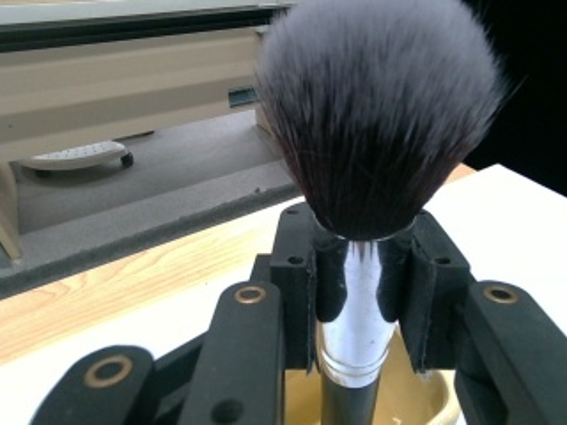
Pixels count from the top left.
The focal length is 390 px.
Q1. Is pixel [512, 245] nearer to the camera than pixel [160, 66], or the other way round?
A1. pixel [512, 245]

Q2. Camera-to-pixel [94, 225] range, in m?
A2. 1.445

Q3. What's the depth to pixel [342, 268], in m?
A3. 0.082

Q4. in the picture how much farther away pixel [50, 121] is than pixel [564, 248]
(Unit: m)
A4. 0.826

